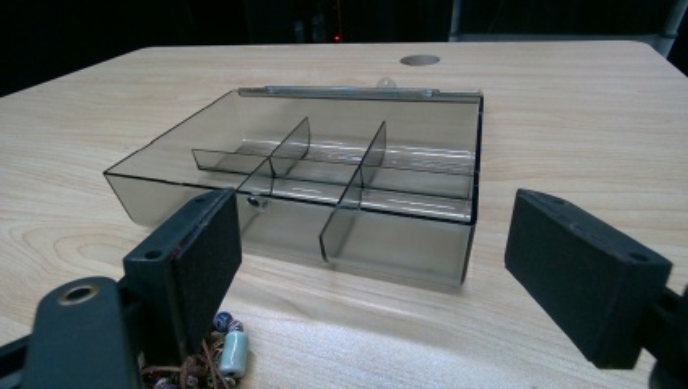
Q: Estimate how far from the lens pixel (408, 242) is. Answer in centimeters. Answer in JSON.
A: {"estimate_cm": 13.9}
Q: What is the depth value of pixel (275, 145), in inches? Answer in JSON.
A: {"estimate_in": 11.2}
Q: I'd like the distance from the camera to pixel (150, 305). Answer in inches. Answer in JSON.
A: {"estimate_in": 2.5}
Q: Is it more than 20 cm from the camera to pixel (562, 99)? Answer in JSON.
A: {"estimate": true}
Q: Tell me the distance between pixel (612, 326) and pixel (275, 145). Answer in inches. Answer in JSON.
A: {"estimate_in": 9.9}
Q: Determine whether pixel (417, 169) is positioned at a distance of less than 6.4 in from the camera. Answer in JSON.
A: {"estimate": false}
